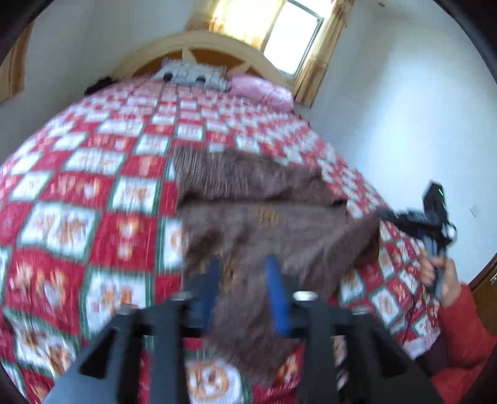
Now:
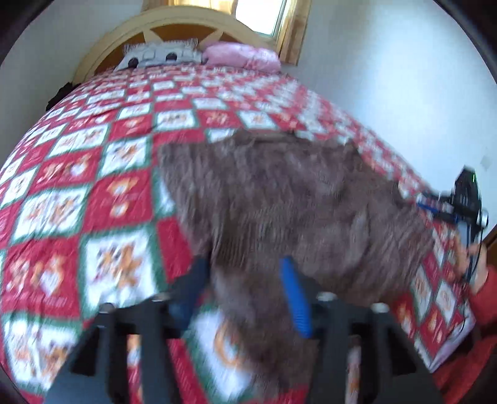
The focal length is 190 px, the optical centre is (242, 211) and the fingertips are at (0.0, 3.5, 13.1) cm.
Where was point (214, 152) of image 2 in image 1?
[206, 158]
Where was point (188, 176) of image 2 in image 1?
[187, 164]
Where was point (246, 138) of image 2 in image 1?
[232, 154]
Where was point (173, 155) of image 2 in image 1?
[182, 152]
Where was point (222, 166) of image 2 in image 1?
[209, 165]
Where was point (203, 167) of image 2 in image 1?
[197, 161]
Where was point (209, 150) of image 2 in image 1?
[203, 155]
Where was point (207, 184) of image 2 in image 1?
[196, 170]
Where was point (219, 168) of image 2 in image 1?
[206, 165]
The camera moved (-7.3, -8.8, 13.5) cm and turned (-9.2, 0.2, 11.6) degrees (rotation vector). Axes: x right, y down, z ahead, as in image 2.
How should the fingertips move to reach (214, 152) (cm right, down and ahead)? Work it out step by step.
Match in image 1: (206, 158)
Lens distortion: too large to triangulate
Depth by eye: about 25.9 cm
Right of the camera: about -4.0 cm
Down from the camera: about -8.4 cm
Offset = (right, down, depth) - fingertips = (-4.0, -8.4, 25.9) - (0.0, 3.5, 13.1) = (-4.0, -11.9, 12.8) cm
Between the fingers? no
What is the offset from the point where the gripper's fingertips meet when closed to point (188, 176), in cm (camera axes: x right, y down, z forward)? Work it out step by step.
Match in image 1: (187, 164)
Lens distortion: small
Corrected for the turn = (187, 164) rotated by (9.2, -0.2, -11.6) degrees = (172, 143)
Shift in y = 143 - 176 = -33 px
Pixels from centre = 143 - 211 = -68 px
Depth = (focal length * move down - pixels from centre * move ahead) / shift = (190 * (-8.8) - (-68) * 13.5) / (-33) = (-1672 - (-918)) / (-33) = -754 / (-33) = 22.8 cm
Right of the camera: about -6.8 cm
Down from the camera: about -4.4 cm
Offset = (right, down, depth) - fingertips = (-6.8, -4.4, 22.8) - (0.0, 3.5, 13.1) = (-6.8, -7.9, 9.7) cm
Between the fingers? no
